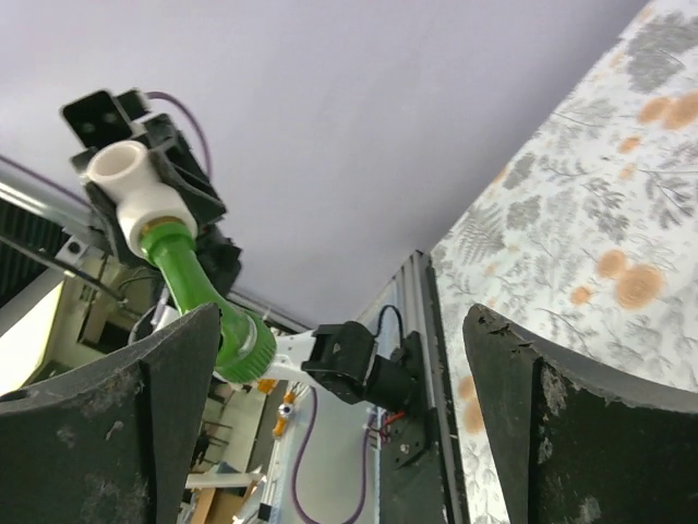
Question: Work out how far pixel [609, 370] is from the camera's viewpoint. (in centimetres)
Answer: Roughly 8.9 cm

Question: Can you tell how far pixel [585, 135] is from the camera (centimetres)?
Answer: Roughly 51.2 cm

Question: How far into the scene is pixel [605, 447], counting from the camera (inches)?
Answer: Roughly 2.8 in

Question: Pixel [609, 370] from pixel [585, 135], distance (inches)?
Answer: Roughly 20.2 in

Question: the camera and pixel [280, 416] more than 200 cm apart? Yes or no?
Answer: No

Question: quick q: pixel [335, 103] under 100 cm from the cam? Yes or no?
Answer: Yes

